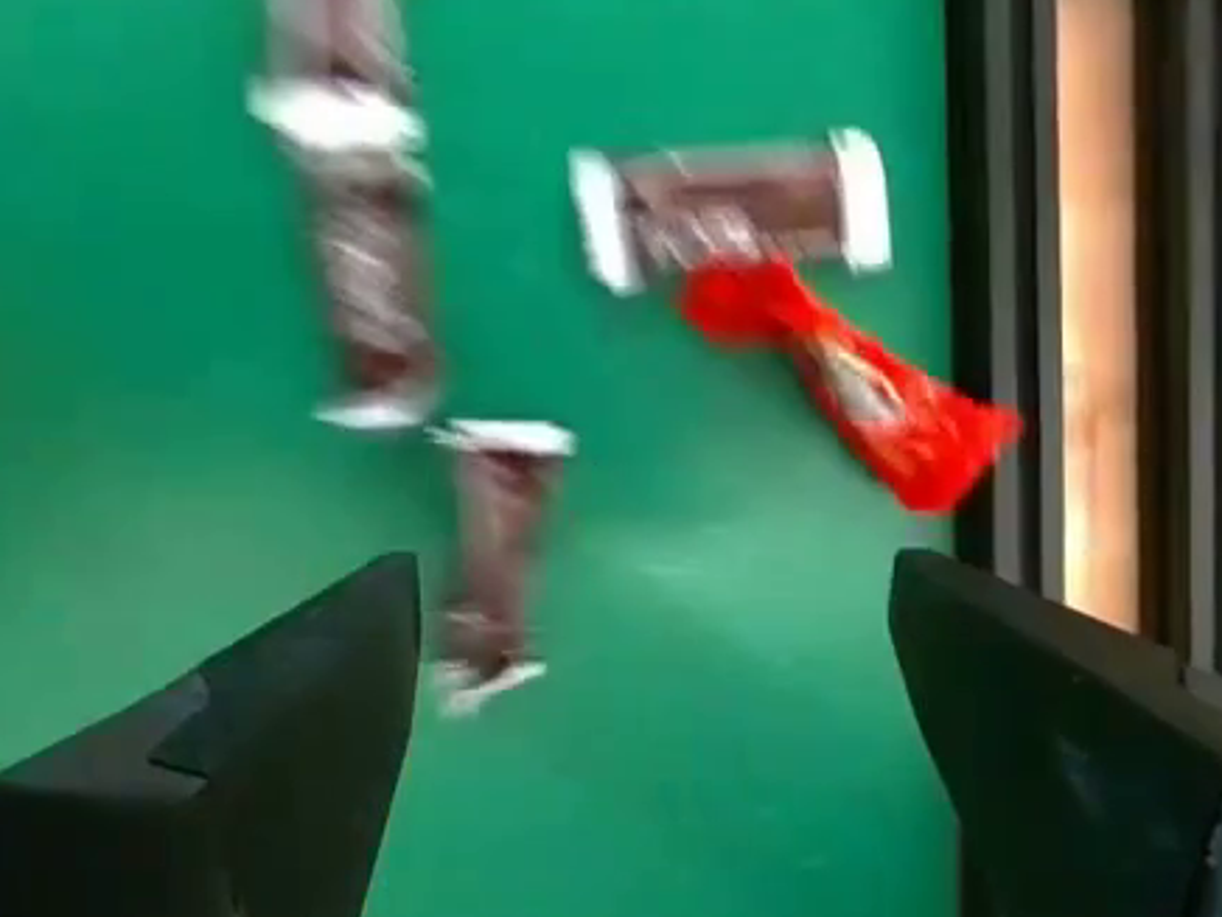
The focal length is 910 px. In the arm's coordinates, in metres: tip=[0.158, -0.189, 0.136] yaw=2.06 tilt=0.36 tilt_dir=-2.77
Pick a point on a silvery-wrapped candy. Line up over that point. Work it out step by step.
Silvery-wrapped candy: at (690, 206)
Where the gripper would land: (606, 501)
Gap right in the image ≈ 0.022 m
Gap up in the image ≈ 0.078 m
Image right, in the arm's axes = (cos(yaw), sin(yaw)) = (cos(2.06), sin(2.06)) = (-0.470, 0.883)
Image up, in the arm's axes = (-sin(yaw), cos(yaw)) = (-0.883, -0.470)
Move = gap right × image right + gap up × image up = 0.022 × (-0.470, 0.883) + 0.078 × (-0.883, -0.470) = (-0.079, -0.017) m
Goal = tip + move = (0.158, -0.189) + (-0.079, -0.017) = (0.079, -0.206) m
Distance to move = √((-0.079)² + (-0.017)²) = 0.081 m
Lined up before moving (within 0.02 m)? 0.081 ≥ 0.02, so no
